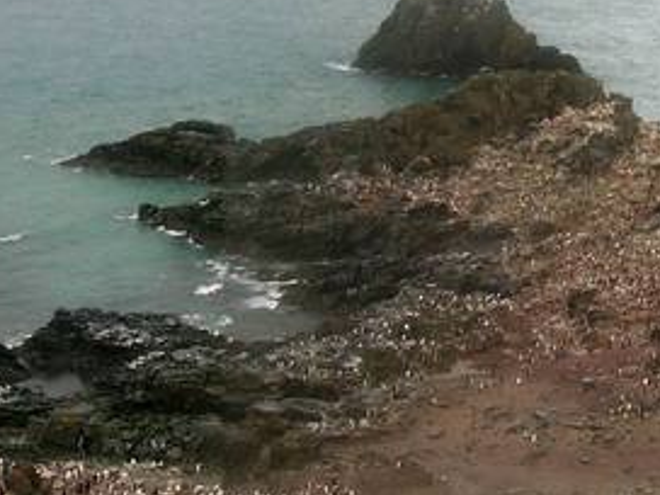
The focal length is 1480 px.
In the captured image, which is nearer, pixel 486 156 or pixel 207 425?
pixel 207 425

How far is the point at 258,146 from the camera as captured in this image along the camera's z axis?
243 ft

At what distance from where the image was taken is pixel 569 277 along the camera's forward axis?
52.5 meters

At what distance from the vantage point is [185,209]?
66064mm

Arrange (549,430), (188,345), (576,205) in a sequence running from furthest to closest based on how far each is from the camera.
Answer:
(576,205) > (188,345) > (549,430)

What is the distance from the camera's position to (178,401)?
140 feet

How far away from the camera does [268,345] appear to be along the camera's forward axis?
50.6m

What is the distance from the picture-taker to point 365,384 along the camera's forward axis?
147 ft

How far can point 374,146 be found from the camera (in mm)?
68987

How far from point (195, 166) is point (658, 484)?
43492 millimetres

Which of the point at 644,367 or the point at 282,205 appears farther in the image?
the point at 282,205

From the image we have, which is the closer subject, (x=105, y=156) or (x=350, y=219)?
(x=350, y=219)

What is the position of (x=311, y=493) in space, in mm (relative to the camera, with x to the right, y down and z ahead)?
(-446, 5941, 35699)

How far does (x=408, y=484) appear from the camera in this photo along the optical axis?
3652 cm

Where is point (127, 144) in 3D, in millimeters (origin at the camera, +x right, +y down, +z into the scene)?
(-10529, -5355, 76338)

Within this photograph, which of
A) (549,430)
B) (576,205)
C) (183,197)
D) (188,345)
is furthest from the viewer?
(183,197)

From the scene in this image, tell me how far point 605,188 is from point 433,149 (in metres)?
10.3

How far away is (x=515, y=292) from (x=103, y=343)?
14513 mm

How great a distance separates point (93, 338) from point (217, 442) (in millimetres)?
13036

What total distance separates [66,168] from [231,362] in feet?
95.4

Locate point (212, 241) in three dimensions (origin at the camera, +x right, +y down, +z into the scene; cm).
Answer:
(-510, -26, 6378)

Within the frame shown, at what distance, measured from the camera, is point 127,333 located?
51248mm

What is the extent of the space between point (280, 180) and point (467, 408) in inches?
1172
